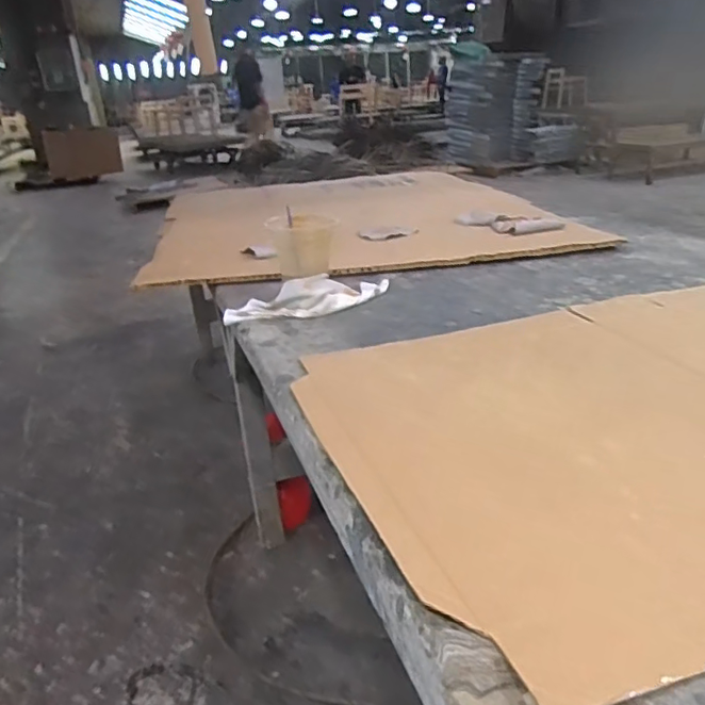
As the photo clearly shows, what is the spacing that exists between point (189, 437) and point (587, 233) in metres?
1.20

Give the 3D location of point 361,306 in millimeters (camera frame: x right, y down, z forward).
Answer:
(14, -73, 953)

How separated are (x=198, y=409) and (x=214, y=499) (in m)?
0.47

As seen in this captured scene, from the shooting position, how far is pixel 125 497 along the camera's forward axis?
1.59 meters

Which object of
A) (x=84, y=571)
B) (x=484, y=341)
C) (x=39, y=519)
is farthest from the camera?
(x=39, y=519)

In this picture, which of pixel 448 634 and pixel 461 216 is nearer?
pixel 448 634

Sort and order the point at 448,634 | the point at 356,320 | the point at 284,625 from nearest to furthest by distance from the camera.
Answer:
1. the point at 448,634
2. the point at 356,320
3. the point at 284,625

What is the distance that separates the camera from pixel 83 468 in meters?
1.71

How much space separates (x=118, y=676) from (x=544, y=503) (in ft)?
3.15

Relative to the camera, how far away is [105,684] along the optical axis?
1080 mm

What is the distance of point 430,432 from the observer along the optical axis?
578mm

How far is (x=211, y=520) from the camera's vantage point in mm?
1490

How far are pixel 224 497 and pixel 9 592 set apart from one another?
506mm

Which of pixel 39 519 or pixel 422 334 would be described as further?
pixel 39 519

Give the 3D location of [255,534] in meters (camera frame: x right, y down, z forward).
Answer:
(-0.230, 0.428, 1.426)

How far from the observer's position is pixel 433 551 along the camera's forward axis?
0.42 meters

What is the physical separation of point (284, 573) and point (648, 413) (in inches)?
36.16

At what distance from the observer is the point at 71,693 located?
41.72 inches

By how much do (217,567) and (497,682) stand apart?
3.609 feet

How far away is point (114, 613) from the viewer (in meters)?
1.23

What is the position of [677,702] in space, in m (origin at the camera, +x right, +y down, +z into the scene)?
(0.173, 0.187, 0.323)

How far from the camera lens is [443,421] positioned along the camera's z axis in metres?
0.60
